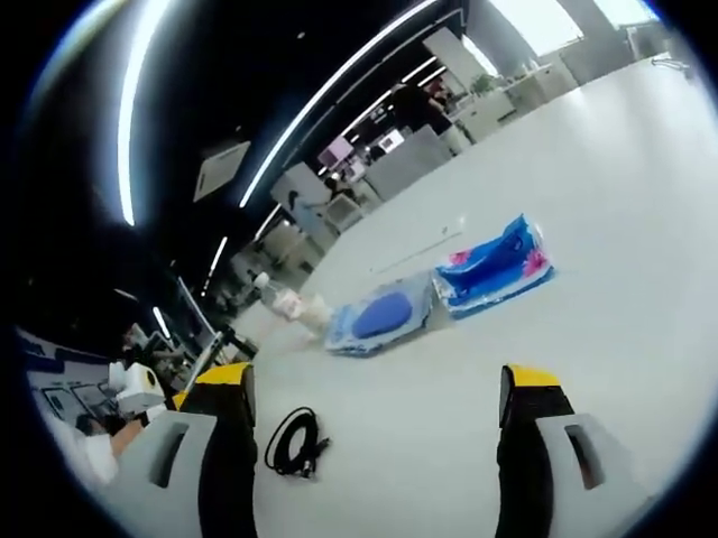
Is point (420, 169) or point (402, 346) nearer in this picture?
point (402, 346)

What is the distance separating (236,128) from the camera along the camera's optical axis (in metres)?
2.701

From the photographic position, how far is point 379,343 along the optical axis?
0.999 feet

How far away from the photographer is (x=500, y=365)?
164mm

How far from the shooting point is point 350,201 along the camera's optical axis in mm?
2922

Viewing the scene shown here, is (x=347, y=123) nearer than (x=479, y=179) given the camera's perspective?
No

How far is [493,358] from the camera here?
17.6 centimetres

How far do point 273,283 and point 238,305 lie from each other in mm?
5528

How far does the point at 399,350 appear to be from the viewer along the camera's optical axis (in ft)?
0.903

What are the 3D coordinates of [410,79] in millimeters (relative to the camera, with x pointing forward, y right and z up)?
(4355, 898, 4338)

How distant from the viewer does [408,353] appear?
0.261 meters

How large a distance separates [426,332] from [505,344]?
10.5 cm

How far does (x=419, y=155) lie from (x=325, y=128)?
5.068 metres

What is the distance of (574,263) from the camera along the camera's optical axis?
0.553 feet

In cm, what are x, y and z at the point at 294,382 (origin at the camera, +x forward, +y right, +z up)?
(39.1, -14.7, -22.9)

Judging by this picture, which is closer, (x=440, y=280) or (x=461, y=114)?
(x=440, y=280)

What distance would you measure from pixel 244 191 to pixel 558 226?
5517 millimetres
